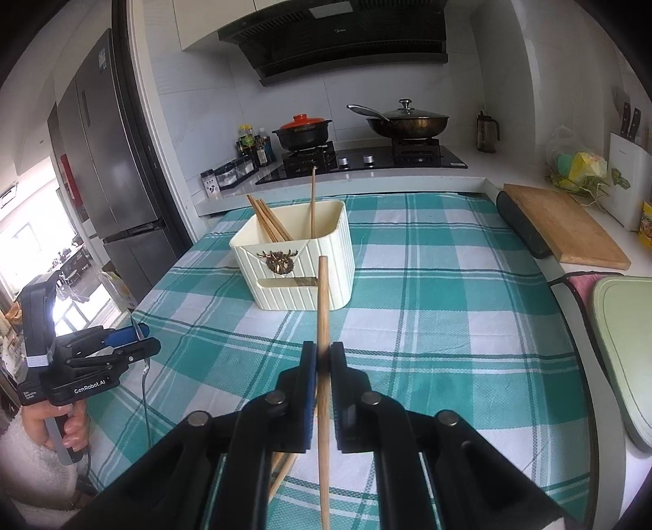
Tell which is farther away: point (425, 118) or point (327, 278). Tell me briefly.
Point (425, 118) sits farther back.
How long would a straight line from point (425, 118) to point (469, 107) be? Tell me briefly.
About 48.9 cm apart.
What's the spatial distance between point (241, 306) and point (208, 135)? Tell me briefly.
Estimated: 91.7 cm.
